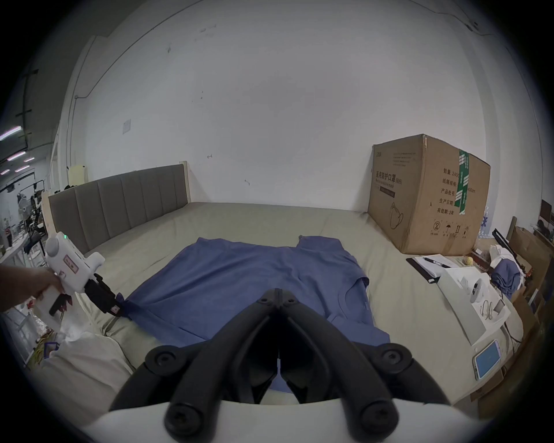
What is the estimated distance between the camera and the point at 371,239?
68.1cm

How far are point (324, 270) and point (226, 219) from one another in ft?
2.166

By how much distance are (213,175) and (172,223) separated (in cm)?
58.0

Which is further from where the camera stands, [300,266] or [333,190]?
[333,190]

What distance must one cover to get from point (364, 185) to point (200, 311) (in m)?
1.197

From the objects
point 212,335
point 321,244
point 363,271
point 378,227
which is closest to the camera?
point 212,335

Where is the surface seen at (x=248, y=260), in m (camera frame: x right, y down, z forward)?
(-0.095, 0.128, 0.535)

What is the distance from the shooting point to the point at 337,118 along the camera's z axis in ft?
3.089

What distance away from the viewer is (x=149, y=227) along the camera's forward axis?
0.793 meters

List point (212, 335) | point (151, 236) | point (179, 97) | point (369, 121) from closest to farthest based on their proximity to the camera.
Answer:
point (212, 335)
point (151, 236)
point (369, 121)
point (179, 97)

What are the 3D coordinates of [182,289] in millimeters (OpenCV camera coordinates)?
(-262, 190, 384)

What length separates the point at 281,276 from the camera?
46.4 centimetres

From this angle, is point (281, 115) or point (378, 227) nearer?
point (378, 227)

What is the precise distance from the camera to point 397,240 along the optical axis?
615mm

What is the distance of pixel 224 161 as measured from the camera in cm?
121.6

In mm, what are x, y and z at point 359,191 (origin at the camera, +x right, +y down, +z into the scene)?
(605, -222, 1084)

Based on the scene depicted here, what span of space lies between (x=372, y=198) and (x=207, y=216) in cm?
111.7

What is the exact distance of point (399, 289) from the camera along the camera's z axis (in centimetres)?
37.1

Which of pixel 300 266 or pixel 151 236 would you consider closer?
pixel 300 266

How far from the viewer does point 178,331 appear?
0.264 meters

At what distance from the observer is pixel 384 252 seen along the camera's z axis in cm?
56.9

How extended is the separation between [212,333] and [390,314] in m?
0.413

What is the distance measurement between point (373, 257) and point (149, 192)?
1.344m
